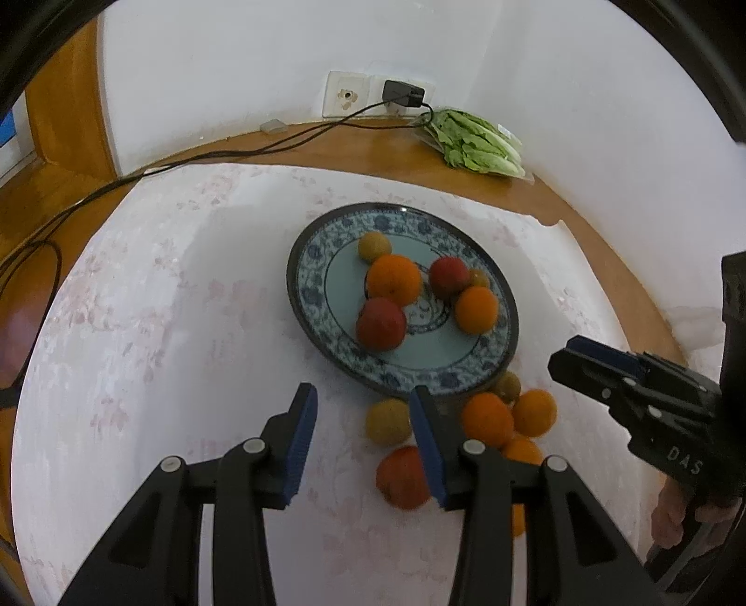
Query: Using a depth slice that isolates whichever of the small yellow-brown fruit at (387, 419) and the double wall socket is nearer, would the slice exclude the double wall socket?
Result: yes
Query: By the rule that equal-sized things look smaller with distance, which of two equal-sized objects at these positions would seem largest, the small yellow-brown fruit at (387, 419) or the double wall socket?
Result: the small yellow-brown fruit
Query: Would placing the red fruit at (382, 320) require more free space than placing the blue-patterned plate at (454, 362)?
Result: no
